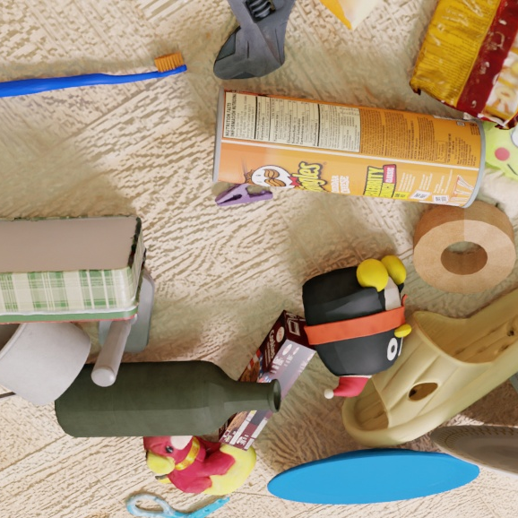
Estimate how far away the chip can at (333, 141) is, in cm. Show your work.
Edges: (216, 136), (483, 167)
True size across the view ≈ 22.3 cm
Size in the image = sqrt((483 - 216)^2 + (167 - 136)^2) = 269 px
Focal length ≈ 820 px
Distance from the camera = focal length * true size / size in the image = 820 * 22.3 / 269 = 68.0 cm
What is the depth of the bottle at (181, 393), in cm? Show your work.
Edges: (54, 402), (281, 395)
True size across the view ≈ 21.5 cm
Size in the image = sqrt((281 - 54)^2 + (402 - 395)^2) = 227 px
Distance from the camera = focal length * true size / size in the image = 820 * 21.5 / 227 = 77.7 cm
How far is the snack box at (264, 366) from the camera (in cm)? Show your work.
Edges: (303, 317), (223, 443)
True size across the view ≈ 14.9 cm
Size in the image = sqrt((303 - 223)^2 + (443 - 317)^2) = 149 px
Distance from the camera = focal length * true size / size in the image = 820 * 14.9 / 149 = 82.0 cm
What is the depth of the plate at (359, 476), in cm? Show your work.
Edges: (268, 482), (479, 471)
True size across the view ≈ 22.4 cm
Size in the image = sqrt((479 - 268)^2 + (482 - 471)^2) = 211 px
Distance from the camera = focal length * true size / size in the image = 820 * 22.4 / 211 = 87.1 cm
